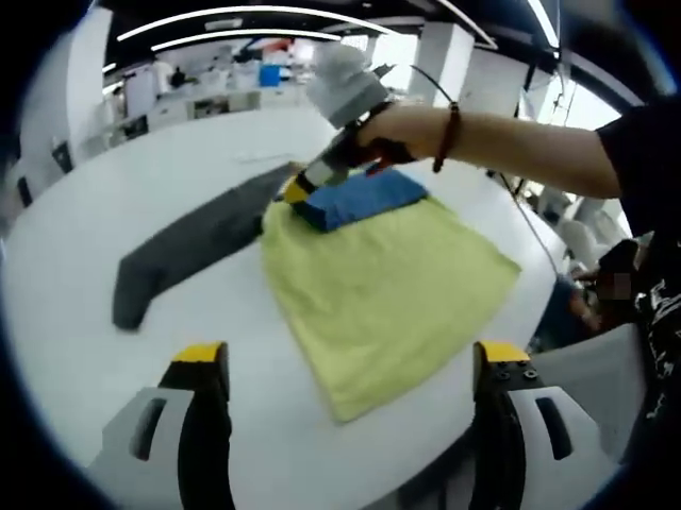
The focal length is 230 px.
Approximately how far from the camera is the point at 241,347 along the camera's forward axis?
6.75 inches

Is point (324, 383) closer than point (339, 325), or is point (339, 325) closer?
point (324, 383)

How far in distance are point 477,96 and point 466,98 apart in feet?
0.870

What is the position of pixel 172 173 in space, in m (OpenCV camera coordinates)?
(-0.385, -0.167, 0.360)

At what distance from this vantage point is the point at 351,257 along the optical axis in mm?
271

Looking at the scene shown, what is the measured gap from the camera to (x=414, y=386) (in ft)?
0.564

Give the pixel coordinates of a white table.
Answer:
(117,202)

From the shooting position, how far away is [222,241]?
25.5 centimetres

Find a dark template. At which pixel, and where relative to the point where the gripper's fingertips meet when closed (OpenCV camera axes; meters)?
(186, 244), offset (-0.209, -0.058, 0.115)

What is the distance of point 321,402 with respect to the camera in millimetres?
153

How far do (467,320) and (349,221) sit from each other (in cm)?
20.4

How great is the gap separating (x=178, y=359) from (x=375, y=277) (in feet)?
0.701

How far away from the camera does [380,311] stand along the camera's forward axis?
8.87 inches

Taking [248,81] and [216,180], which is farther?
[248,81]

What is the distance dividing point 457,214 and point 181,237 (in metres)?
0.467

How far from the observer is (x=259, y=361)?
0.167 metres

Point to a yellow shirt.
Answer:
[387, 287]

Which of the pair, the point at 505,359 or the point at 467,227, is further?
the point at 467,227

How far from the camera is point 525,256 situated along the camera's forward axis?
35.2 cm

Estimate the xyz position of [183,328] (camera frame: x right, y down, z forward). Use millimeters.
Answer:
(-162, 77, 167)
